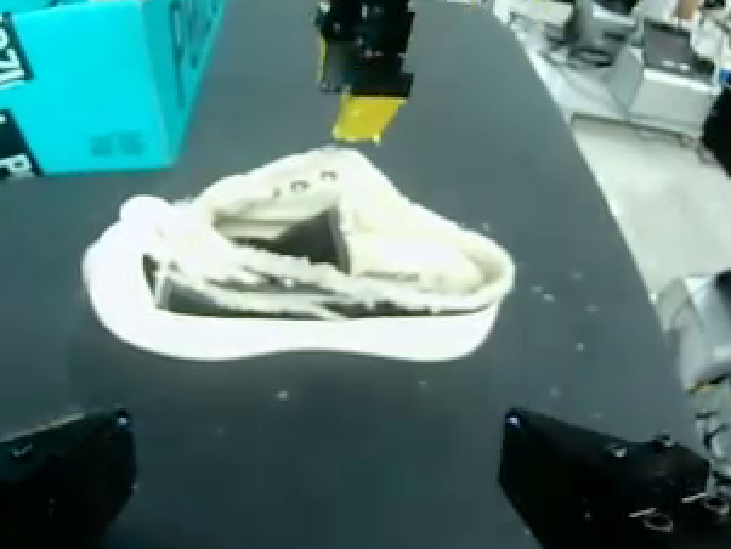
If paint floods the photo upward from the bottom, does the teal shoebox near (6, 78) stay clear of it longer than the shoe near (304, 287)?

yes

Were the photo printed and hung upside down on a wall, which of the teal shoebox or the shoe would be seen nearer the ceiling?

the shoe

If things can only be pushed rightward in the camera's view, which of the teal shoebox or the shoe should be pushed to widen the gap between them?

the shoe

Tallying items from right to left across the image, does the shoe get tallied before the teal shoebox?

yes

